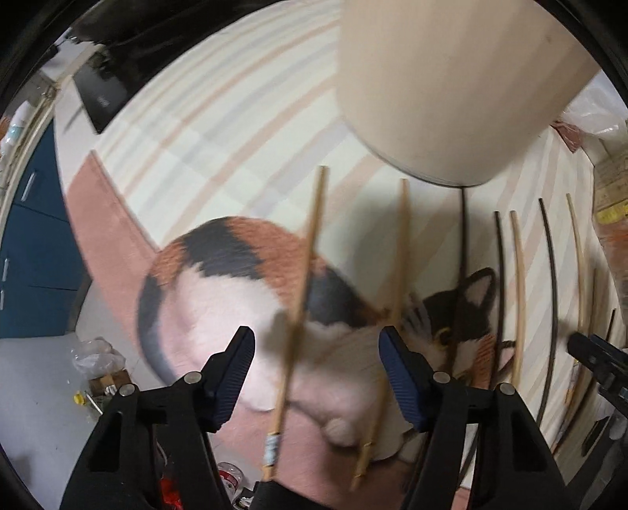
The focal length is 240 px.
is the pale chopstick at pixel <300, 309> more distant from the lens than the beige holder at pixel <443, 79>
=> yes
Quick one: depth of pixel <387, 135> (millimetres)?
=> 129mm
Find the distance between pixel <334, 128> and the camera. Report lengths in millimetres.
=> 162mm
How far does the camera sit from pixel <452, 105> (millimetres)?
=> 79mm
